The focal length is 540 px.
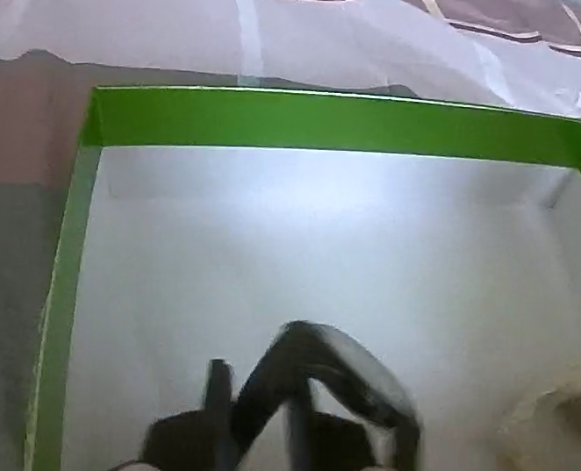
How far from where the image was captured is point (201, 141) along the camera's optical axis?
24.3cm

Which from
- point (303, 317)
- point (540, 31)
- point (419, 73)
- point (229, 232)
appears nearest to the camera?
point (303, 317)

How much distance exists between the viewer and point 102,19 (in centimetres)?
37.5

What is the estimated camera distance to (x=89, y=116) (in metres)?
0.209

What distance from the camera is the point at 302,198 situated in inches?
11.00

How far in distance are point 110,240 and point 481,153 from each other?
192mm

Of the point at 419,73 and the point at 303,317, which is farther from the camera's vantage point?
the point at 419,73

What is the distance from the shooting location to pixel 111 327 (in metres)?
0.222

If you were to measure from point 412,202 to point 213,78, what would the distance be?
0.505ft

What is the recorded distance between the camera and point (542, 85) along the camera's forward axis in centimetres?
40.8

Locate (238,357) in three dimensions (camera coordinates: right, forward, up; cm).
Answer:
(-2.2, 22.4, -5.2)

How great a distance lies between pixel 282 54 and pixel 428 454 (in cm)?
28.0

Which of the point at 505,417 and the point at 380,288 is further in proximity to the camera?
the point at 380,288

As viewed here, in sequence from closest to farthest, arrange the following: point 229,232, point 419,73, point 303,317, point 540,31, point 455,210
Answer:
point 303,317 → point 229,232 → point 455,210 → point 419,73 → point 540,31

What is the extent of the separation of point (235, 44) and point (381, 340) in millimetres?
242

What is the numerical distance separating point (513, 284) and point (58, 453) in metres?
0.232

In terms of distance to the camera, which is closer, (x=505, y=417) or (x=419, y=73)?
(x=505, y=417)

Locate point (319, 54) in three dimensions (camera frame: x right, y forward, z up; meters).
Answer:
(0.022, 0.377, 0.131)

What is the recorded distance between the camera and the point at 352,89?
353 millimetres

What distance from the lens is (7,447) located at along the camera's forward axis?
18.1 centimetres

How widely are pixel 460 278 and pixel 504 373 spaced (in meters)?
0.055

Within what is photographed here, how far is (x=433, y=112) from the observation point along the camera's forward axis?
24.5cm

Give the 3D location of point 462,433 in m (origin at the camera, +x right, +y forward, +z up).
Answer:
(0.076, 0.216, -0.086)
